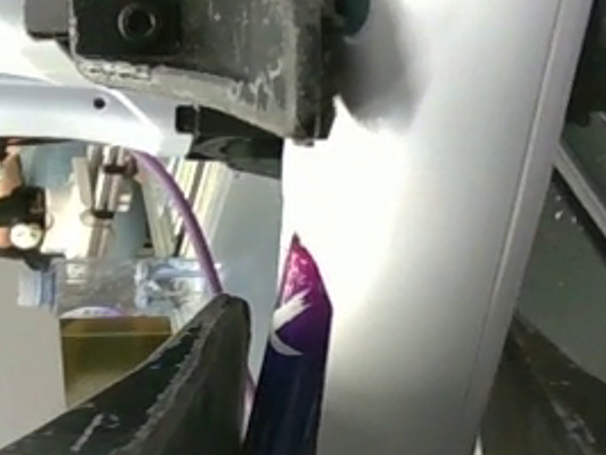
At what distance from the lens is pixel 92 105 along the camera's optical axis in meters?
0.409

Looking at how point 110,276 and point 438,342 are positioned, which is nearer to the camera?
point 438,342

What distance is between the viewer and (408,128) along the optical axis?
3.20 inches

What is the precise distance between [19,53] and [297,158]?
21.5cm

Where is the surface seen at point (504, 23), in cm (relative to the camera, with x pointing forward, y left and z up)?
(7.3, -1.7, 1.7)

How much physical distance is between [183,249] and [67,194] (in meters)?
0.522

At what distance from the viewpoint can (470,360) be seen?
0.314 ft

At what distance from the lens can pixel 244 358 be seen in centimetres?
12.4

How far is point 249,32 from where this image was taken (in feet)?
0.300

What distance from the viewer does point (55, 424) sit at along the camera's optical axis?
9.4cm

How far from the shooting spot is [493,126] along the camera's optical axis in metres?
0.078

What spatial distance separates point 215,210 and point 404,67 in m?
0.844

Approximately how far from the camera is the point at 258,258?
782 millimetres

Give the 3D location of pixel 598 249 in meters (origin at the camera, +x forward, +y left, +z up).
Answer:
(0.382, -0.129, -0.009)

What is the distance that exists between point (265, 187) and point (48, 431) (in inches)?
27.07

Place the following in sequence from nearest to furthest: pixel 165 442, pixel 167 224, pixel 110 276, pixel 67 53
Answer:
pixel 165 442 → pixel 67 53 → pixel 110 276 → pixel 167 224

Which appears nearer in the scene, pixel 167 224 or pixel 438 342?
pixel 438 342

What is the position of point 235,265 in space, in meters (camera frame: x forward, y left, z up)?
(0.845, 0.062, -0.035)

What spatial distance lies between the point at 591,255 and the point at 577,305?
0.078 feet

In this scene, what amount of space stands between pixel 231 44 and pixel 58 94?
31.9 centimetres

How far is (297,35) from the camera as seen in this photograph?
0.248ft

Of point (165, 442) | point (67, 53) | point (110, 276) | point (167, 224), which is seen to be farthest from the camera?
point (167, 224)
